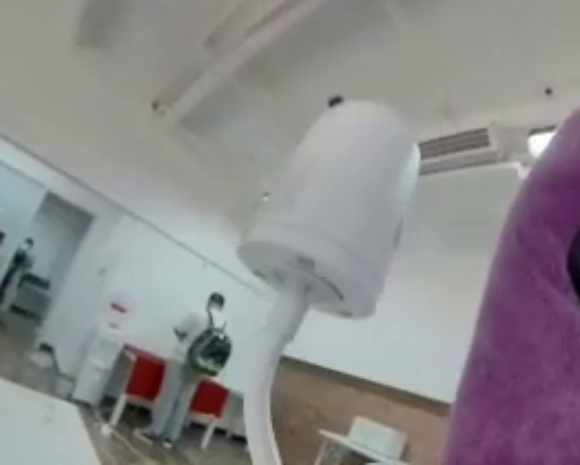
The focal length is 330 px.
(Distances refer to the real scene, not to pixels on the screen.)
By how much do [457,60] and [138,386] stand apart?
12.880 feet

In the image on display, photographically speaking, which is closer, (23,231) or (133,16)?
(133,16)

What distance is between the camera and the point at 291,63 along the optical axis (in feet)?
9.803

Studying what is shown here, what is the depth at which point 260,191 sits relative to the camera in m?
4.832

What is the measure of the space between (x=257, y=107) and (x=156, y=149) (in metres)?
1.501

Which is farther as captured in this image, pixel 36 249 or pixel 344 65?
pixel 36 249

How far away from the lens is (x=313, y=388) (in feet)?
12.682

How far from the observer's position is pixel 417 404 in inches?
119.11

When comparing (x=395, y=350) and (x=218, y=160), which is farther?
(x=218, y=160)

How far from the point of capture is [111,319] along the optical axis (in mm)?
3360

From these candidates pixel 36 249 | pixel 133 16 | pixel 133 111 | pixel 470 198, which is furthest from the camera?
pixel 36 249

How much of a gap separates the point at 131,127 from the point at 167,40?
1.211 meters

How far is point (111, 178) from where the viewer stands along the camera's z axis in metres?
3.764

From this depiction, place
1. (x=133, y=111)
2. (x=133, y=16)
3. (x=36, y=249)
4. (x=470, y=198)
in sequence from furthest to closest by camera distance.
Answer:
(x=36, y=249), (x=133, y=111), (x=133, y=16), (x=470, y=198)

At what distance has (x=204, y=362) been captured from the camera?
9.408 ft

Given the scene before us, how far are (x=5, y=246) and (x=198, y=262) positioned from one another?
10.504 ft

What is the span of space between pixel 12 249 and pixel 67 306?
1.386m

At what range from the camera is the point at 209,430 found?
3227 millimetres

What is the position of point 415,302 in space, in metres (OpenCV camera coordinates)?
(1.413, 0.742, 3.624)

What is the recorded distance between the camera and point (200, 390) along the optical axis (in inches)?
127.52

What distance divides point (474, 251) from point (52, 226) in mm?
6786

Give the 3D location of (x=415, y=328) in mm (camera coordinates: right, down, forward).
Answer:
(1377, 1002, 3454)

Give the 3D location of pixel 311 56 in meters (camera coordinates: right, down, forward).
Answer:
(0.196, -1.527, 2.867)
